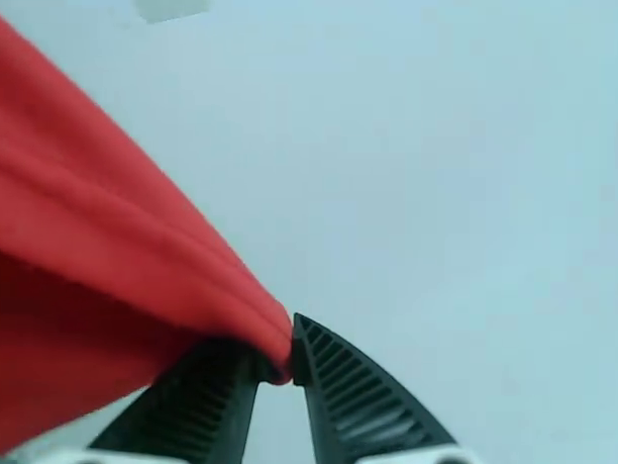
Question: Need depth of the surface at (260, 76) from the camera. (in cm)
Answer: 42.6

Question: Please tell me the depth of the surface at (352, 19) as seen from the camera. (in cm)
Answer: 42.1

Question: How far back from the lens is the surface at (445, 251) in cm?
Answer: 46.4

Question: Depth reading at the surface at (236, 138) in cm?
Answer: 44.0

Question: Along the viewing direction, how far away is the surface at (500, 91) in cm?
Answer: 43.9

